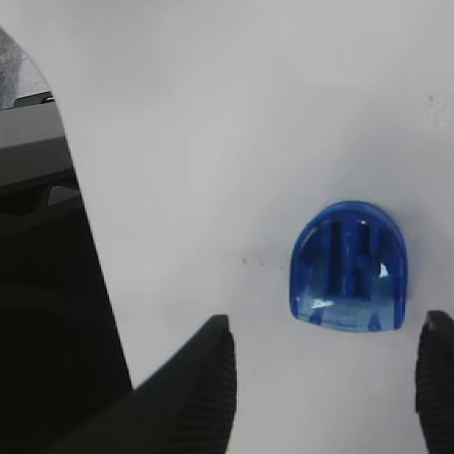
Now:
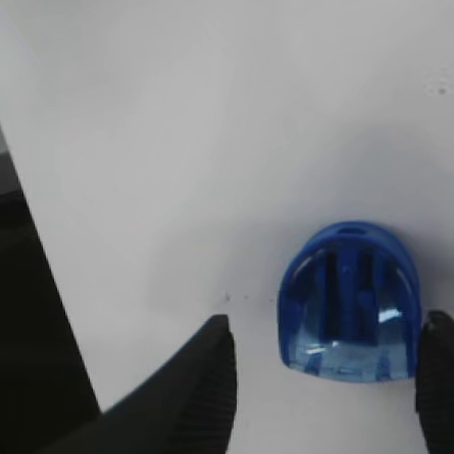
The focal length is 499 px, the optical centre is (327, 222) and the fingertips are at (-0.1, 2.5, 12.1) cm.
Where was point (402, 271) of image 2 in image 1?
[393, 239]
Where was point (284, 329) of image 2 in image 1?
[294, 288]
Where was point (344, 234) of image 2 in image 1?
[346, 208]
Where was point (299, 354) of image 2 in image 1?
[305, 308]
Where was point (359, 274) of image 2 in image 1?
[358, 240]
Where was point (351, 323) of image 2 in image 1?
[350, 282]
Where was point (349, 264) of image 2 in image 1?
[350, 230]
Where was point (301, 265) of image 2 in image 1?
[309, 234]
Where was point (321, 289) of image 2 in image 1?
[327, 250]
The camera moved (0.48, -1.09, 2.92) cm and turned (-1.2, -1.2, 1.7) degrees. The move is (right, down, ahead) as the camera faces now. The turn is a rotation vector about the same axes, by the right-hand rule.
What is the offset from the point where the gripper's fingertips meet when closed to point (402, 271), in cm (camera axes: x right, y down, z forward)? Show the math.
In image 1: (393, 239)
Lens distortion: small
Corrected for the turn = (393, 239) rotated by (1.2, 1.2, -1.7) degrees = (404, 226)
Disparity in y = 226 - 271 = -45 px
Pixels from centre = 226 - 222 = 4 px
Depth = (focal length * move down - pixels from centre * move ahead) / disparity = (499 * (-1.09) - 4 * 2.92) / (-45) = (-543.91 - 11.68) / (-45) = -555.59 / (-45) = 12.3 cm
Right of the camera = (x - centre x) * depth / focal length = (402 - 327) * 12.3 / 499 = 1.8 cm
Down from the camera = (y - centre y) * depth / focal length = (271 - 222) * 12.3 / 499 = 1.2 cm
From the fingertips = (right, down, depth) - fingertips = (1.8, 1.2, 12.3) - (-0.1, 2.5, 12.1) = (1.9, -1.3, 0.2) cm
Between the fingers? maybe
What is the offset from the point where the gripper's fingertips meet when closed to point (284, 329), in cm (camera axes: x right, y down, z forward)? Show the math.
In image 1: (294, 288)
Lens distortion: small
Corrected for the turn = (294, 288) rotated by (1.2, 1.2, -1.7) degrees = (306, 278)
Disparity in y = 278 - 329 = -51 px
Pixels from centre = 278 - 222 = 56 px
Depth = (focal length * move down - pixels from centre * move ahead) / disparity = (499 * (-1.09) - 56 * 2.92) / (-51) = (-543.91 - 163.52) / (-51) = -707.43 / (-51) = 13.9 cm
Right of the camera = (x - centre x) * depth / focal length = (284 - 327) * 13.9 / 499 = -1.2 cm
Down from the camera = (y - centre y) * depth / focal length = (329 - 222) * 13.9 / 499 = 3.0 cm
From the fingertips = (right, down, depth) - fingertips = (-1.2, 3.0, 13.9) - (-0.1, 2.5, 12.1) = (-1.1, 0.5, 1.8) cm
Between the fingers? maybe
